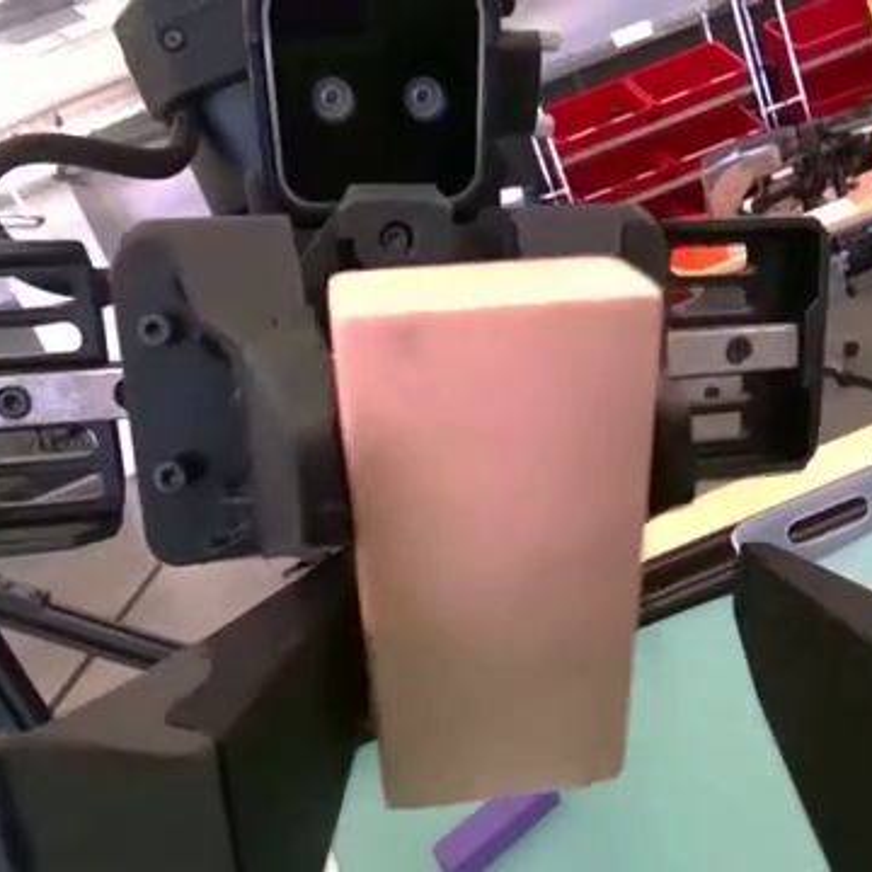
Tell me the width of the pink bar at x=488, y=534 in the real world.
Approx. 32 millimeters

